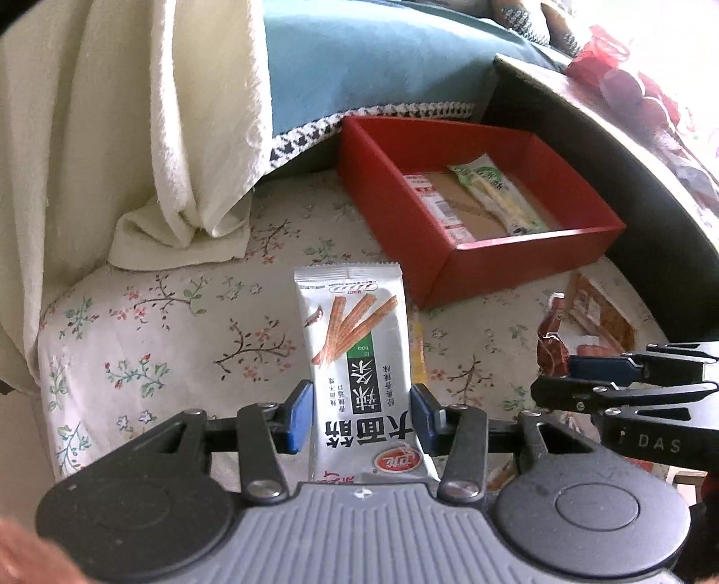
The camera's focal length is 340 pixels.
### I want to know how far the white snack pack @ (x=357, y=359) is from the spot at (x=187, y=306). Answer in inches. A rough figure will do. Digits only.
6

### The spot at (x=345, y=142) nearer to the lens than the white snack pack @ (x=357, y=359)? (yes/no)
No.

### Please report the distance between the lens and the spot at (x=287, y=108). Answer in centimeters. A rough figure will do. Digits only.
23

